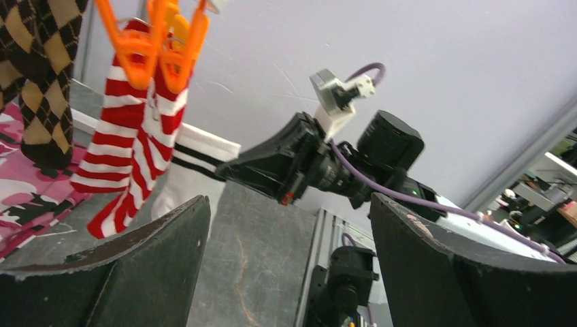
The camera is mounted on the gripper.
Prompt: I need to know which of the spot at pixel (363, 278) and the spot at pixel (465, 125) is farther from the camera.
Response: the spot at pixel (465, 125)

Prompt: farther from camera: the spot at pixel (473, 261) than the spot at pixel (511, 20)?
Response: no

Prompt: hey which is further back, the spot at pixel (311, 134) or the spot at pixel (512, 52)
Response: the spot at pixel (512, 52)

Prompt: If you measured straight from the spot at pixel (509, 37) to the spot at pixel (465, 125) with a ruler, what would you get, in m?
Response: 0.185 m

